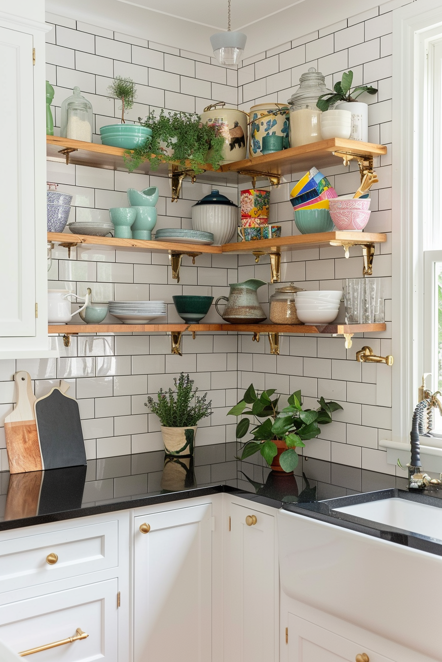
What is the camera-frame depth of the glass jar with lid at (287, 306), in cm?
257.0
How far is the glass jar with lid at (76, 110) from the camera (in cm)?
248.0
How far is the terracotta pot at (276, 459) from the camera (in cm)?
252.5
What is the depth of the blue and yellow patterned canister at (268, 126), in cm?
267.4
